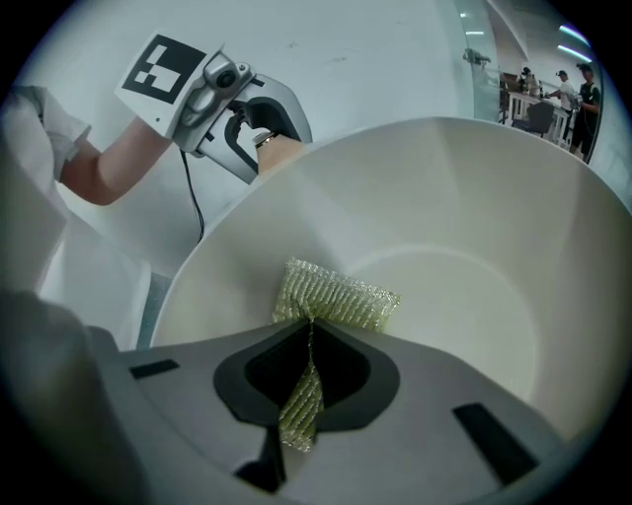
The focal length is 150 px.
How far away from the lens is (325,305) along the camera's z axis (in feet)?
0.374

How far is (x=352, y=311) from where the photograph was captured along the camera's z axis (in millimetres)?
108

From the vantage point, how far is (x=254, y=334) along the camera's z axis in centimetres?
7.8

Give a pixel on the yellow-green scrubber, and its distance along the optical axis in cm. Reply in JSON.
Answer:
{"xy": [341, 295], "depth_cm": 11.4}

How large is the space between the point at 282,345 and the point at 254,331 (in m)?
0.021

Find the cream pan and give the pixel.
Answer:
(484, 187)

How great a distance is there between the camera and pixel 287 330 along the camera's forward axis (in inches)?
3.48

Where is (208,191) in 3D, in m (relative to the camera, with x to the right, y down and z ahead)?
(-0.336, -0.175, 0.401)

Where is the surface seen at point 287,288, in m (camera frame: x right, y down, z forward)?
(-0.022, 0.034, 0.120)

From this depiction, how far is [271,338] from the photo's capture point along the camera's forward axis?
77 mm

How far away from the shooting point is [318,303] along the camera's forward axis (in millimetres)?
115

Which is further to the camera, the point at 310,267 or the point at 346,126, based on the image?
the point at 346,126

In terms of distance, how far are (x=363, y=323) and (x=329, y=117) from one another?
0.540 meters

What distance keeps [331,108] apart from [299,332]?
0.560 meters

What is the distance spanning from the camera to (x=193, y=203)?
0.400m

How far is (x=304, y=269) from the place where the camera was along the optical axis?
4.77 inches

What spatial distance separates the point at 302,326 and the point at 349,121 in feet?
1.902
